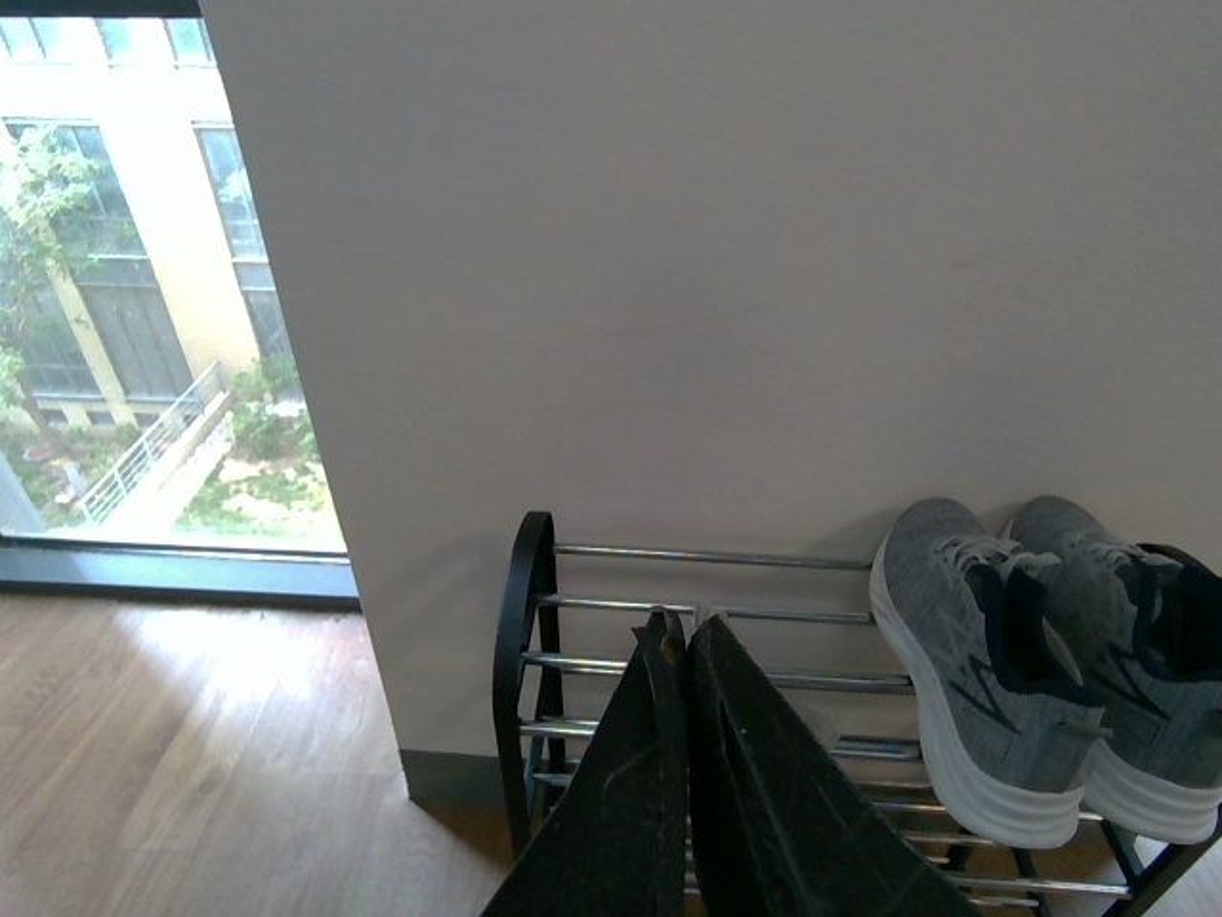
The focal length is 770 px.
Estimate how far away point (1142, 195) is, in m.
0.459
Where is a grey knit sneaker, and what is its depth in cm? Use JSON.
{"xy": [1007, 711], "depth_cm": 39.3}
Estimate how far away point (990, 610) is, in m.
0.436
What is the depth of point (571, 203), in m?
0.487
